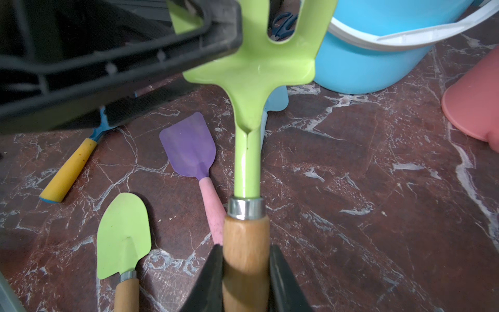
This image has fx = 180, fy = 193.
Which way should a virtual pan shift the view, right or left, so that the blue bucket located at [354, 69] drifts toward the edge? left
Rotate the picture 90 degrees clockwise: which edge, bottom or top, is the blue bucket located at [354, 69] now closer to? bottom
